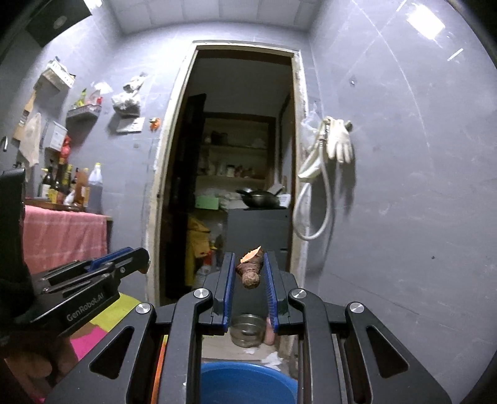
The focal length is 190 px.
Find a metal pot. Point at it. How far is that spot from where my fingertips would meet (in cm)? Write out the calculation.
Where the fingertips would meet: pixel (248, 259), depth ≈ 12.9 cm
Metal pot: pixel (257, 198), depth ≈ 145.3 cm
Ahead = object depth - fingertip depth = 145.3 - 12.9 = 132.4 cm
Right of the fingertips ≈ 8.6 cm
Down from the fingertips ≈ -10.2 cm
Total distance = √(ahead² + right² + down²) = √(132.4² + 8.6² + (-10.2)²) = 133.1 cm
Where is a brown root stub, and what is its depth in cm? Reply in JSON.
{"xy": [249, 267], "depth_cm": 11.3}
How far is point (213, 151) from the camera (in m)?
2.181
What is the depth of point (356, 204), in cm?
62.9
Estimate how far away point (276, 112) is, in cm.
211.3
